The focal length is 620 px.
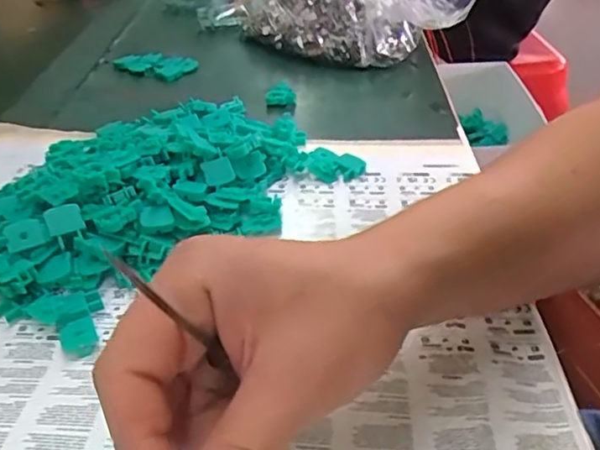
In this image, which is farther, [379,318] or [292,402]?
[379,318]

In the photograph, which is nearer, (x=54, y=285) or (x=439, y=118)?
(x=54, y=285)

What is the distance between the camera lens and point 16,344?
12.41 inches

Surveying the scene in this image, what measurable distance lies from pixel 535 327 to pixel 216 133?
0.808 ft

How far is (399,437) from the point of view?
0.890 ft

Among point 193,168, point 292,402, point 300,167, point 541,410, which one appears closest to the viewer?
point 292,402

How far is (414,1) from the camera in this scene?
0.601m

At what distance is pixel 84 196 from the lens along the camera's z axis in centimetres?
36.6

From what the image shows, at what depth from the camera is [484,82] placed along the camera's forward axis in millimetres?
928

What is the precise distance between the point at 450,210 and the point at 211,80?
0.407 meters

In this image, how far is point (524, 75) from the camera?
3.855ft

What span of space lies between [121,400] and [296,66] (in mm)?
488

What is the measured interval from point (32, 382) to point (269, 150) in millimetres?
228

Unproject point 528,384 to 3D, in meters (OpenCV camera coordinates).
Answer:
(0.108, 0.076, 0.293)

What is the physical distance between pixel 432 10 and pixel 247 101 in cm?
20.0

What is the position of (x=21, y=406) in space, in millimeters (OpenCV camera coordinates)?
(-127, 83, 280)

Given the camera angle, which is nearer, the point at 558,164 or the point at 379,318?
the point at 379,318

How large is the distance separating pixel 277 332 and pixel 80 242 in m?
0.193

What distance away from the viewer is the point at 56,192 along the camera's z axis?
1.177 ft

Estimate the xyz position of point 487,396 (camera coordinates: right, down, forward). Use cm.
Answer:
(8.7, 7.9, 28.5)

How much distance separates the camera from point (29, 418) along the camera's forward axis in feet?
0.898

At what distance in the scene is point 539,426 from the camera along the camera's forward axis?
0.275 m

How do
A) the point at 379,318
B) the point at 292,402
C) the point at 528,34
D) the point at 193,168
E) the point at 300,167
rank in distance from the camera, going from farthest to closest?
the point at 528,34 > the point at 300,167 > the point at 193,168 > the point at 379,318 > the point at 292,402
